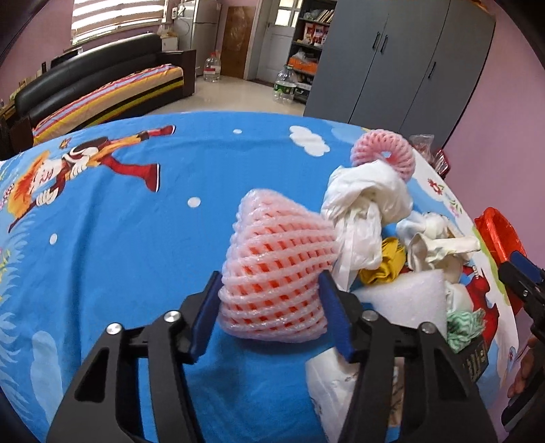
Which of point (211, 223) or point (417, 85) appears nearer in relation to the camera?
point (211, 223)

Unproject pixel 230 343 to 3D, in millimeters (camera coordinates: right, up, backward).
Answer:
(-27, -78, -119)

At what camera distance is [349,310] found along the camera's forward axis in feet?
0.258

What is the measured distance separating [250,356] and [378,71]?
1766 mm

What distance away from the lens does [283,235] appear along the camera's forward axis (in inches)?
4.26

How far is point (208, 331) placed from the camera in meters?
0.083

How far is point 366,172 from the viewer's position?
15.4 cm

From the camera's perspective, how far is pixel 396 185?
149 mm

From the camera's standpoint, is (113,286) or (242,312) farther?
(113,286)

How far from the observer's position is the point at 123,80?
114.0 cm

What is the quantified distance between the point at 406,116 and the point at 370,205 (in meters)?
1.665

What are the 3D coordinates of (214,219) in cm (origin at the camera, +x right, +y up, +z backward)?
(-5.0, 0.4, -17.8)

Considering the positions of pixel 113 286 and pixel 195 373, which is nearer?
pixel 195 373

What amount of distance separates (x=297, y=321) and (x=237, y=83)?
119.12 inches

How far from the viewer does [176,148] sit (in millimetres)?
233

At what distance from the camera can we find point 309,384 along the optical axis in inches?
3.65

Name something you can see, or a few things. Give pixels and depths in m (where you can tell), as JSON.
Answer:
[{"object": "pink foam fruit net", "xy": [278, 266]}, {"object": "blue cartoon cloth", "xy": [119, 222], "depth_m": 0.155}, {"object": "white plastic bag", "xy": [366, 201], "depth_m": 0.147}]

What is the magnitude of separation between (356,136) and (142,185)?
361mm
